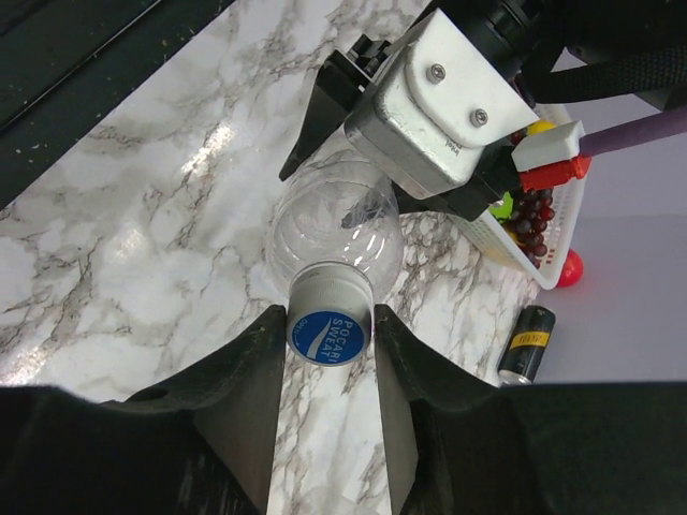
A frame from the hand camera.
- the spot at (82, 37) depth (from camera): 13.0 inches
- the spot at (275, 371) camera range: 5.0 inches
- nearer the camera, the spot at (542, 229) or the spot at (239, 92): the spot at (239, 92)
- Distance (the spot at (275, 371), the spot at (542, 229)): 22.2 inches
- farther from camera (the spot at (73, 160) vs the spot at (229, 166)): the spot at (229, 166)
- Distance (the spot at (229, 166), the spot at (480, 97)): 12.6 inches
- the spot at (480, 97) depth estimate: 5.3 inches
